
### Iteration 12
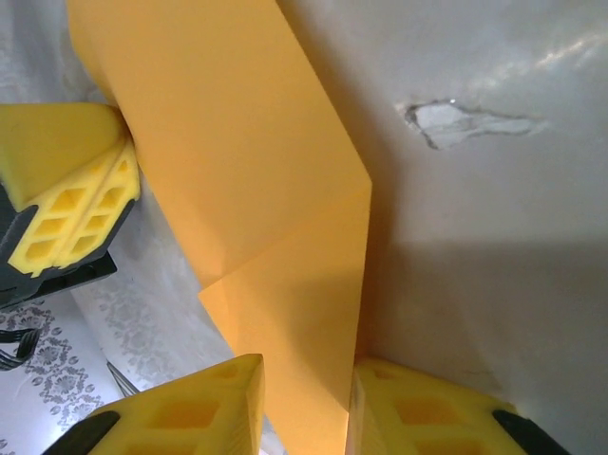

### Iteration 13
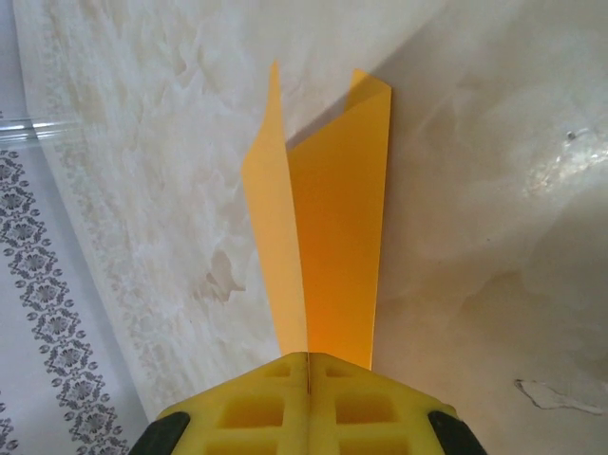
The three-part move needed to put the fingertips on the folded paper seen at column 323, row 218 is 6 millimeters to the right, 25 millimeters up and 39 millimeters forward.
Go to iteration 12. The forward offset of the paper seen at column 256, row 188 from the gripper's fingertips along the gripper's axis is 14 millimeters.
